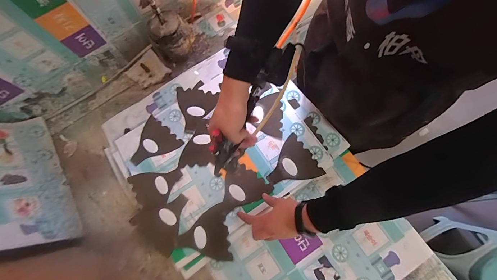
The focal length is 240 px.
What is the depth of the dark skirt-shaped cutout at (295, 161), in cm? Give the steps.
Edge pixels: (290, 134), (324, 173)
Actual span ≈ 13.7 cm
Span in pixels = √((324 - 290)² + (173 - 134)²) = 52 px
Depth = focal length × actual span / span in pixels = 240 × 13.7 / 52 = 63.2 cm
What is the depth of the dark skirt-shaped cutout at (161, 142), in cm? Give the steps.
Edge pixels: (166, 126), (135, 165)
Actual span ≈ 13.4 cm
Span in pixels = √((166 - 135)² + (165 - 126)²) = 50 px
Depth = focal length × actual span / span in pixels = 240 × 13.4 / 50 = 64.3 cm
